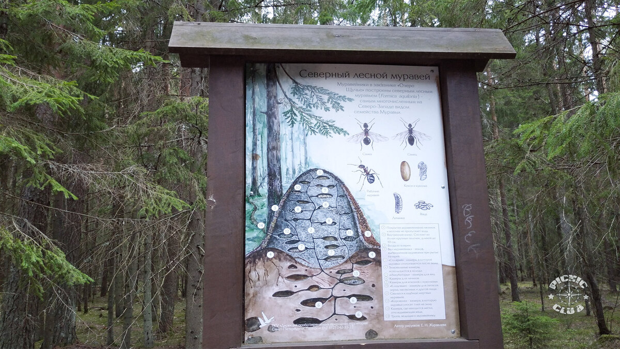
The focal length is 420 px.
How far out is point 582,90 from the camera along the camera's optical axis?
37.1ft

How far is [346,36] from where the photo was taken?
2271 millimetres

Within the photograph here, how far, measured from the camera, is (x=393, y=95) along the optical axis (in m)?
2.34

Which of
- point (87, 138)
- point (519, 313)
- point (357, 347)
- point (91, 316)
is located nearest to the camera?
point (357, 347)

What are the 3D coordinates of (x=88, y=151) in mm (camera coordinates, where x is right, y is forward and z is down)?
(-3939, 7406, -413)

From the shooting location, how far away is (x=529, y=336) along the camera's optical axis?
7.96 meters

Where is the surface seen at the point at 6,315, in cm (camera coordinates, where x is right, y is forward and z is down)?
(-510, 702, 236)

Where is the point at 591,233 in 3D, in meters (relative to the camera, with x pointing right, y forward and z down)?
(5.50, 8.16, 1.15)

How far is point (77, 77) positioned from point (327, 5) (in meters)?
4.80

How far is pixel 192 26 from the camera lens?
2238 millimetres

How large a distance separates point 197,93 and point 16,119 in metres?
2.95

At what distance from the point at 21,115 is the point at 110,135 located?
1.50 m

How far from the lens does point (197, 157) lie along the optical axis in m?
7.53

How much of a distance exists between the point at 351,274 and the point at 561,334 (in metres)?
11.5

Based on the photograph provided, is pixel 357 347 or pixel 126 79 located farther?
pixel 126 79

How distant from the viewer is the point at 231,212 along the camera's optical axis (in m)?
2.03

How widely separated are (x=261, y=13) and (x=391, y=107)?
7507 millimetres

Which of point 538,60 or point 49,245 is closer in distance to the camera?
point 49,245

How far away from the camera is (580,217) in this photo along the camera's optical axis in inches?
307

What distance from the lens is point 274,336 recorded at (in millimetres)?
1998

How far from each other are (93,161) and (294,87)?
6.06m

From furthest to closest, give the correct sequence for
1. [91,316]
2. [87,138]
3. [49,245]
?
[91,316] > [87,138] > [49,245]

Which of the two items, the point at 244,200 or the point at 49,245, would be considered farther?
the point at 49,245
